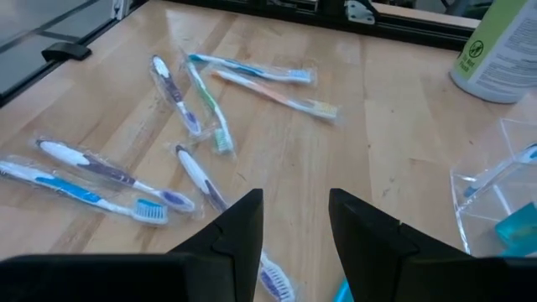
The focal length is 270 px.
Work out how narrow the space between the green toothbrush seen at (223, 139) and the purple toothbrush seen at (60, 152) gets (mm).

Approximately 68 mm.

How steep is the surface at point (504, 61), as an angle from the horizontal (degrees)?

Approximately 89°.

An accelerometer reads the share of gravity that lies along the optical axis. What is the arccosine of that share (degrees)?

Approximately 42°.

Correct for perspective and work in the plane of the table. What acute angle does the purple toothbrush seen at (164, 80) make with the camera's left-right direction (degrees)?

Approximately 60°.

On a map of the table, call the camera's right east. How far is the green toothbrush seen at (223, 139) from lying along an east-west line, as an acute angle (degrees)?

Approximately 68°.

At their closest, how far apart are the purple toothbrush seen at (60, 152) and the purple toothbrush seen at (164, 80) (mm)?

Approximately 78 mm.

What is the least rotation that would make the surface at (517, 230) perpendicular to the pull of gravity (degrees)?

Approximately 88°.

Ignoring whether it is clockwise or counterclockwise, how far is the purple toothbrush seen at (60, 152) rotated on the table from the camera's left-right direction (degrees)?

Approximately 22°.

